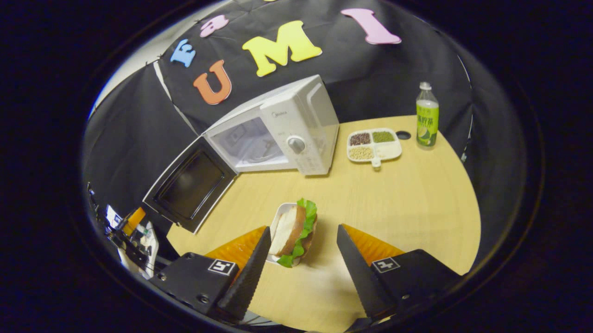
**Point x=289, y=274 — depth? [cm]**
21.8 cm

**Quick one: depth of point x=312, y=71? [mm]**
523 mm

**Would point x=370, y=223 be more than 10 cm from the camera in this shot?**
yes

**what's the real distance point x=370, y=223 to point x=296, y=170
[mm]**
280 mm

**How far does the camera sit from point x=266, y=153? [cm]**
52.9 cm

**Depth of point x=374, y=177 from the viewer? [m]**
0.324 m

